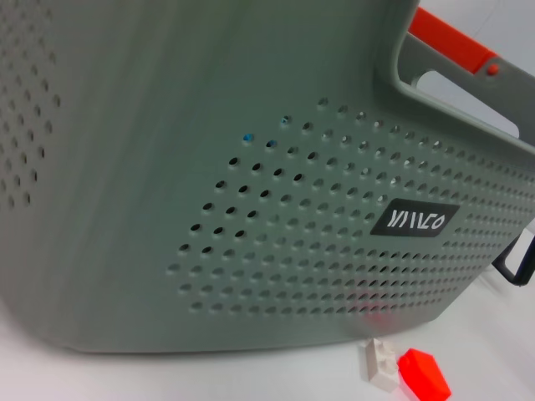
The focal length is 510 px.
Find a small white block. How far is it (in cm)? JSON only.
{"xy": [381, 366], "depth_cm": 30.7}
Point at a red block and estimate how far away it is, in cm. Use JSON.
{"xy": [423, 375], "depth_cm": 31.6}
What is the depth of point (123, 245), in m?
0.179
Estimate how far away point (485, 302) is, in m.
0.506
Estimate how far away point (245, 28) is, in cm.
14.4
